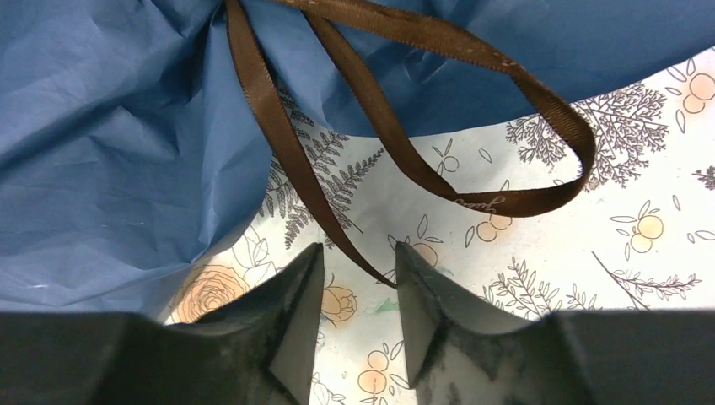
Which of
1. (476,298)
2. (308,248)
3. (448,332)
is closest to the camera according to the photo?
(448,332)

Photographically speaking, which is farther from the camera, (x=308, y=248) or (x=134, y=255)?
(x=308, y=248)

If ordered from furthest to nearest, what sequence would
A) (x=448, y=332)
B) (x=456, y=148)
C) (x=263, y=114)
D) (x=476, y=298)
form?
(x=456, y=148)
(x=263, y=114)
(x=476, y=298)
(x=448, y=332)

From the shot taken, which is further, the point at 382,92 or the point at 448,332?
the point at 382,92

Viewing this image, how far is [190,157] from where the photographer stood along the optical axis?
124 mm

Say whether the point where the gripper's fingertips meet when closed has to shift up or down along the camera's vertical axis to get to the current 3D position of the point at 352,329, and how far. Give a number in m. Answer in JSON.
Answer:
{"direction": "down", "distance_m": 0.036}

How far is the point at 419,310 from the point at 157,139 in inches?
3.91

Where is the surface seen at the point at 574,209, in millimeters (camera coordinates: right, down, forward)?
(90, 1, 152)

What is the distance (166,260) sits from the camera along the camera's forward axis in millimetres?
109

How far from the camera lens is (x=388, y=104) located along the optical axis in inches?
4.12

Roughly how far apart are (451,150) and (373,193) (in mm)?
38

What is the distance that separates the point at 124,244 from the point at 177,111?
0.161ft

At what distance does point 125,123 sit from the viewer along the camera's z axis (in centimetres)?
11.3

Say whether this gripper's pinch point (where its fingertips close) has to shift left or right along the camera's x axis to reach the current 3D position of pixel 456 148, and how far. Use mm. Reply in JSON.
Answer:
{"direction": "right", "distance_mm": 42}

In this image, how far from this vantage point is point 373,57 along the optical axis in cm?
11.0

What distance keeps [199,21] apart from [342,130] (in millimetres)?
54

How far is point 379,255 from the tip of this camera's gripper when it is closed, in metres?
0.014

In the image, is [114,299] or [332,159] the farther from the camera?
[332,159]

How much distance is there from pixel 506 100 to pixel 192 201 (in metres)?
0.099

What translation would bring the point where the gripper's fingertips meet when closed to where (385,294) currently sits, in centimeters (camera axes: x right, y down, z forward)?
(1.2, 2.0, 1.1)

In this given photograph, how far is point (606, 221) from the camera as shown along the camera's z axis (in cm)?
15.1

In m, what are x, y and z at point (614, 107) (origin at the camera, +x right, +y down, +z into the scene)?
(0.105, -0.041, 0.149)

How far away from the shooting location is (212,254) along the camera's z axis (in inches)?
4.71

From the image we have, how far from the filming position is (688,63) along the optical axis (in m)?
0.146

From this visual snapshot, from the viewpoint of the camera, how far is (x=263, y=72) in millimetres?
108

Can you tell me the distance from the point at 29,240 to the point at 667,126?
0.226 meters

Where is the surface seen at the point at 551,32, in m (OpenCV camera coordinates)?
(0.047, -0.043, 0.090)
